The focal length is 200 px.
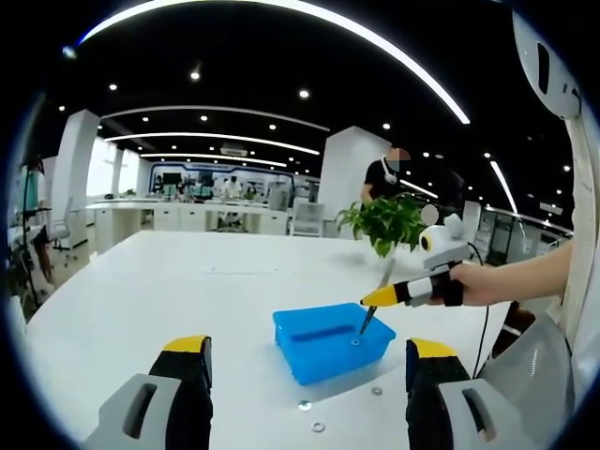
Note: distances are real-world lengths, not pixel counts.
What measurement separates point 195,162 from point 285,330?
602.6 centimetres

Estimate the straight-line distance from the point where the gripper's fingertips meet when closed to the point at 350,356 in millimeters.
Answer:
160

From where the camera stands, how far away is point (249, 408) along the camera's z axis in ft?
0.54

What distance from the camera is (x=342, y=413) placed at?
0.564 ft

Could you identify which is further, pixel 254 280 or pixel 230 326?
pixel 254 280

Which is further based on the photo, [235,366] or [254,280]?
[254,280]

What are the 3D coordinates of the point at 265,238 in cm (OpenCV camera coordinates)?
(-25.3, -3.3, 107.6)

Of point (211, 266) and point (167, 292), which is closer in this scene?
point (167, 292)

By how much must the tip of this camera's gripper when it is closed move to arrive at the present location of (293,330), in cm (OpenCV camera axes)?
(-3.3, 8.6, 19.6)

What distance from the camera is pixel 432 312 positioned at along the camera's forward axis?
0.45 m

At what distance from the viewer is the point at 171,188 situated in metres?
4.33

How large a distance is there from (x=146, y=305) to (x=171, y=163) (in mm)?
6232

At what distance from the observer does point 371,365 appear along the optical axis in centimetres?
26.5

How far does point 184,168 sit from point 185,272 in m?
5.81

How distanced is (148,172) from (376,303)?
6915 mm

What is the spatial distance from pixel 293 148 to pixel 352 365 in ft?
18.06

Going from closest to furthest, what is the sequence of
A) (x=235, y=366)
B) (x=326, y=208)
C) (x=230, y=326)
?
(x=235, y=366) → (x=230, y=326) → (x=326, y=208)

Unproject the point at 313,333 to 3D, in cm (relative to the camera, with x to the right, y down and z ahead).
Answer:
(0.4, 15.8, 32.8)

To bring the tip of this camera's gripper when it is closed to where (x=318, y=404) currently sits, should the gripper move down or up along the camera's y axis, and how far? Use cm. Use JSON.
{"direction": "down", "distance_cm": 13.9}

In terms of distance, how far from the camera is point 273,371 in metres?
0.23

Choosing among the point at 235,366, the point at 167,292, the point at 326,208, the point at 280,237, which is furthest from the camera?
the point at 326,208

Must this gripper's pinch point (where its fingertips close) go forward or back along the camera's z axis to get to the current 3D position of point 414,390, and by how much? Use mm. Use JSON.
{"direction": "back", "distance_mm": 51}

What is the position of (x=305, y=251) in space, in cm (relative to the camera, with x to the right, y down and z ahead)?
(-3.0, 3.3, 91.9)

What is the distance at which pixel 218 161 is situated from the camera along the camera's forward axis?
4.82 meters

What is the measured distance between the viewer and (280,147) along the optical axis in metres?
4.91

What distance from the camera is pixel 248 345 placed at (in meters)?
0.28

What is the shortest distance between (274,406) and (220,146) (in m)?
5.94
